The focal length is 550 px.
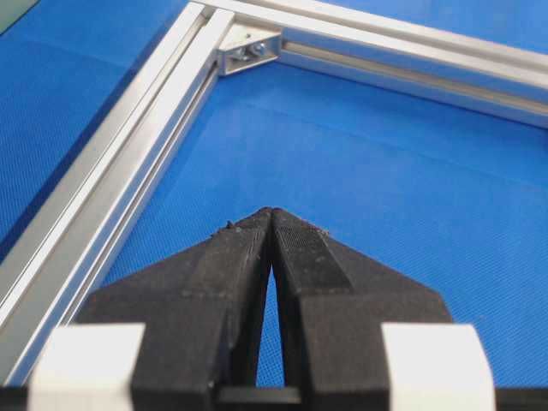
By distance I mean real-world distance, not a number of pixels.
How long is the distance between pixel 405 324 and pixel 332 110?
262 millimetres

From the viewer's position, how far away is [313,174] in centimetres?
29.1

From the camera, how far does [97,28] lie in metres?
0.35

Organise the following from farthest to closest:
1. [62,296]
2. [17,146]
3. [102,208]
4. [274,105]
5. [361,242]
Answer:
1. [274,105]
2. [17,146]
3. [361,242]
4. [102,208]
5. [62,296]

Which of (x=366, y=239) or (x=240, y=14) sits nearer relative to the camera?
(x=366, y=239)

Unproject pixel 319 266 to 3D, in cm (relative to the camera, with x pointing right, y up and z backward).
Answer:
(0.9, -1.1, -9.3)

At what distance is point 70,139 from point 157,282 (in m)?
0.24

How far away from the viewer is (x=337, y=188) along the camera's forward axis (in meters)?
0.29

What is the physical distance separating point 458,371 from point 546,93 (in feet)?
0.95

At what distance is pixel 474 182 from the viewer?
0.962 ft

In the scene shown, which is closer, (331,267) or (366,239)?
(331,267)

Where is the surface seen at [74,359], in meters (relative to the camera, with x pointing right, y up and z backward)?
(-0.023, -0.019, -0.065)

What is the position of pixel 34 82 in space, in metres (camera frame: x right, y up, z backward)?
(-0.136, 0.071, -0.322)

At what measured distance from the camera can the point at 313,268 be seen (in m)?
0.09

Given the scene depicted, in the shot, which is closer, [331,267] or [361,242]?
[331,267]

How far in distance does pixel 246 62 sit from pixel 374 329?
0.927ft

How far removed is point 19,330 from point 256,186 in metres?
0.13

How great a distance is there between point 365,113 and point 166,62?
0.12 m

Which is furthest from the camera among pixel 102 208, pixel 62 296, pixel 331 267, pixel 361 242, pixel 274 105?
pixel 274 105

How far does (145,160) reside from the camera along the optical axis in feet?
0.86

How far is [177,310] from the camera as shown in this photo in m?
0.07

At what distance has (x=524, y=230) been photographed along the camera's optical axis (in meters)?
0.28

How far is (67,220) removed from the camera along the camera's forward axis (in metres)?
0.24
